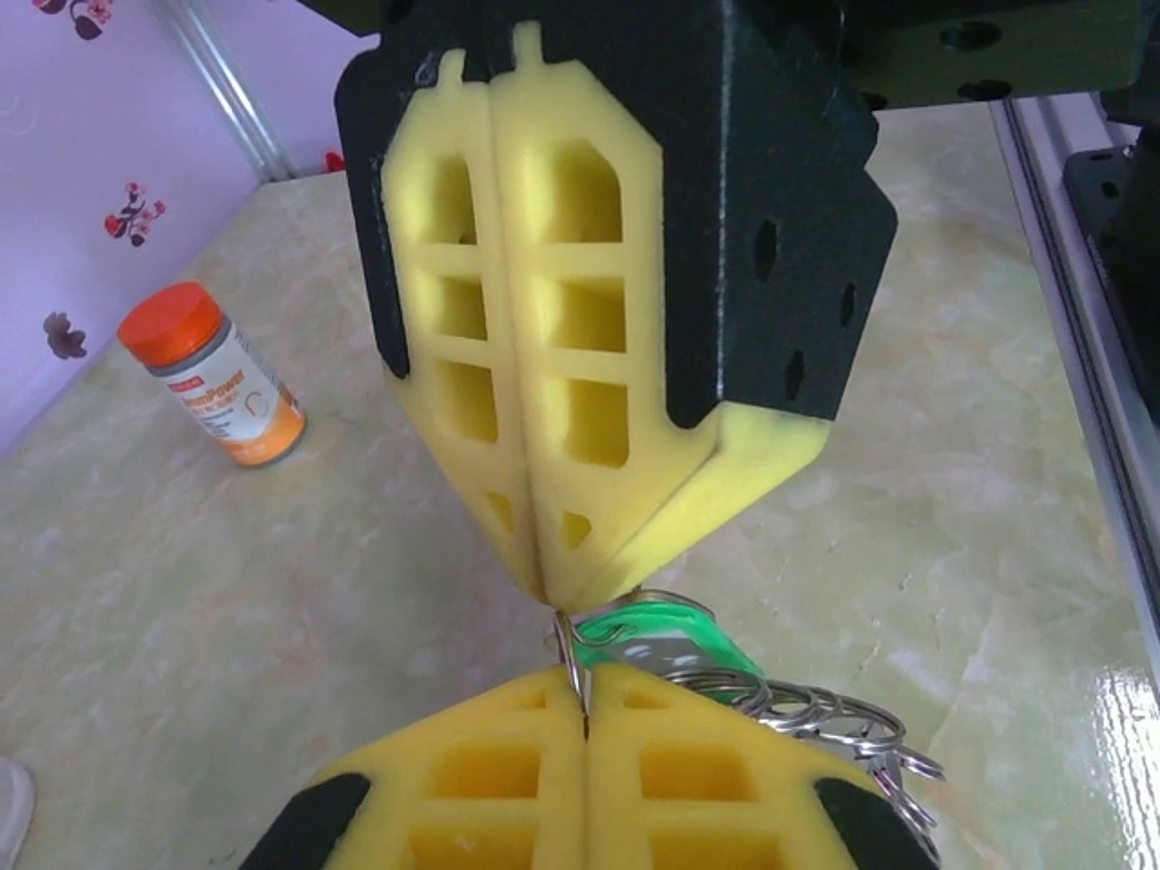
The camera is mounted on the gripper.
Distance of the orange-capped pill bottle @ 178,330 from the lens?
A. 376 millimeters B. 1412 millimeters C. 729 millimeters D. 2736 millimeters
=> A. 376 millimeters
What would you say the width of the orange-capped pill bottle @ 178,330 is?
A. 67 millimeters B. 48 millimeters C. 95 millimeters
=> B. 48 millimeters
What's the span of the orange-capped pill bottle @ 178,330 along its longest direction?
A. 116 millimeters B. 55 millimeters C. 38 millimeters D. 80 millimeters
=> A. 116 millimeters
